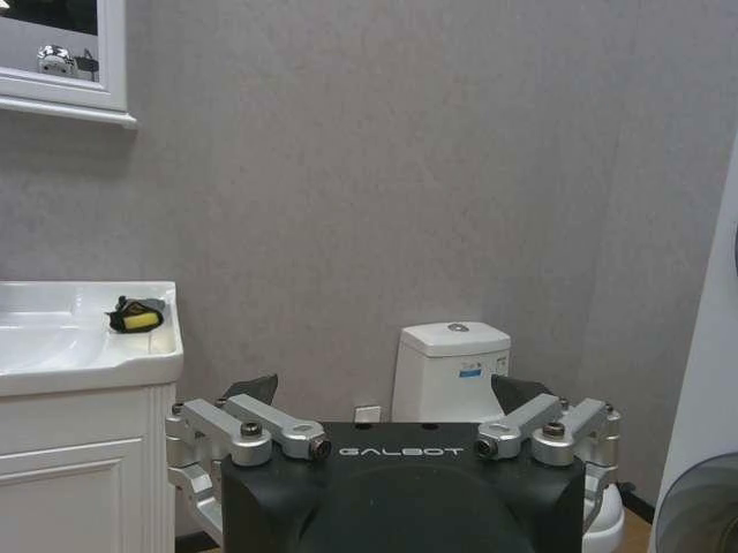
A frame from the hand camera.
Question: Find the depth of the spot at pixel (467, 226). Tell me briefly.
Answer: Estimated at 1.148 m.

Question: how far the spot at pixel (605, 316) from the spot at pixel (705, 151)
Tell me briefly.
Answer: About 0.519 m.

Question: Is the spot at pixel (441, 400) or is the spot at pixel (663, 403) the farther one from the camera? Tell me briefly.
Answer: The spot at pixel (663, 403).

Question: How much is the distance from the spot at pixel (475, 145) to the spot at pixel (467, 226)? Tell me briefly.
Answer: ~0.199 m

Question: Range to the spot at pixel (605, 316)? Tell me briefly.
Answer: Depth: 1.367 m.

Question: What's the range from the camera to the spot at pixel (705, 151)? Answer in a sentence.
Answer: It's about 1.192 m away.

